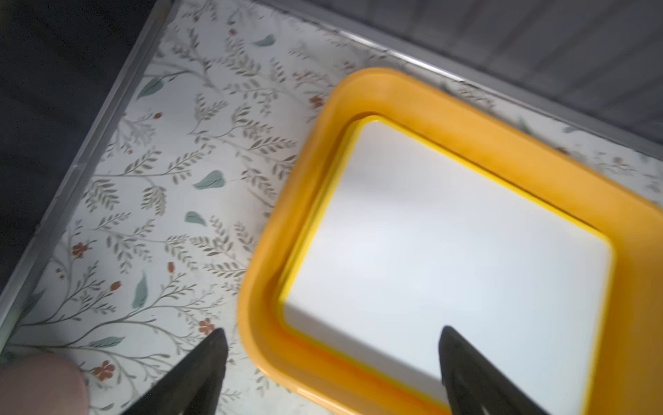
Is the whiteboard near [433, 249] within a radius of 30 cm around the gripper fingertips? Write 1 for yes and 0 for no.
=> 1
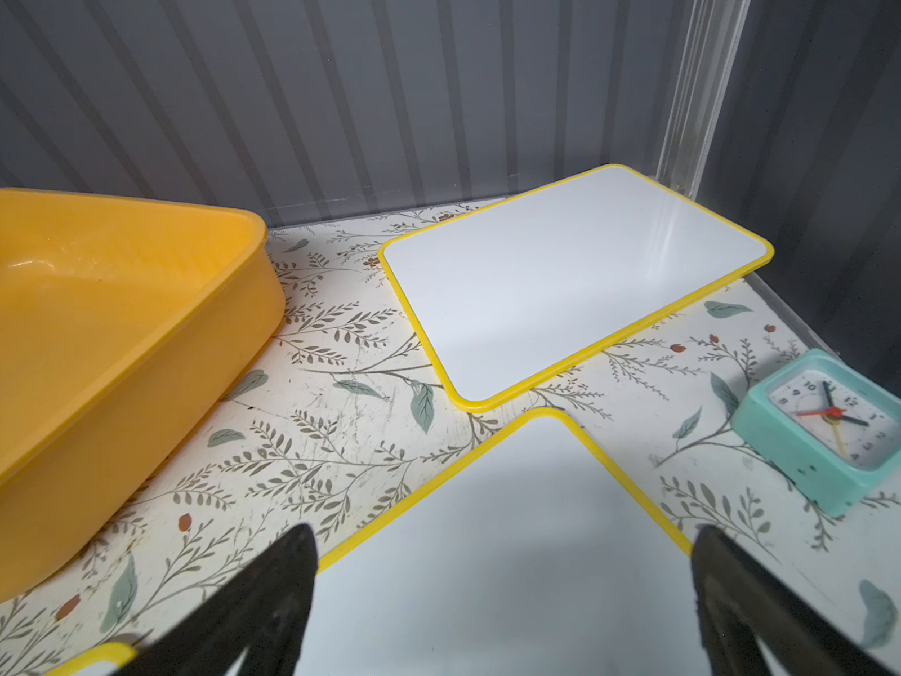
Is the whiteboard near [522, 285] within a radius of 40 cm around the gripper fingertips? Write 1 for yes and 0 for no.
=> 1
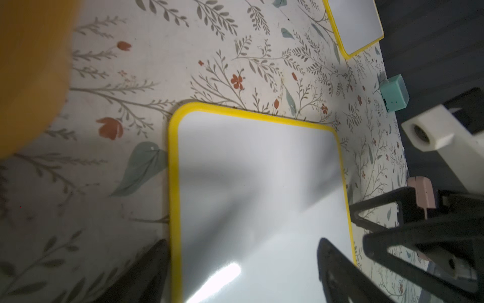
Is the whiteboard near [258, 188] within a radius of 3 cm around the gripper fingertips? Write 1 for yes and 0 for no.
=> 0
